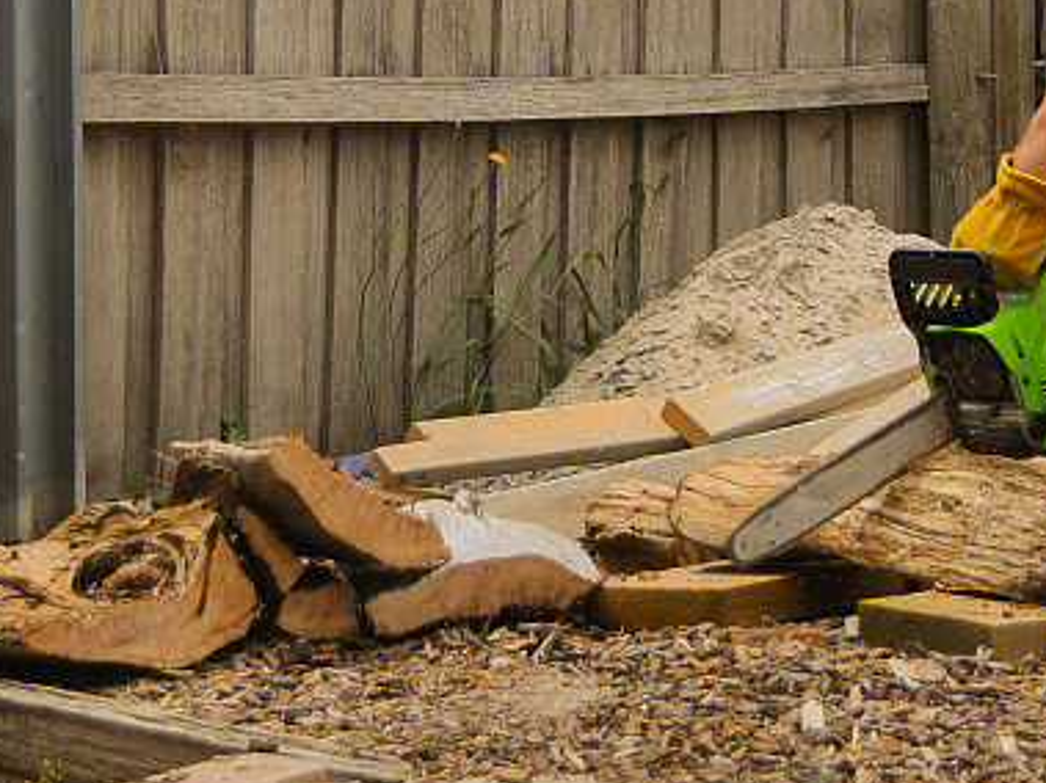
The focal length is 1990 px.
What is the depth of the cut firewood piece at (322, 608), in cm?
392.8
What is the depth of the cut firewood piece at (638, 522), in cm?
433.6
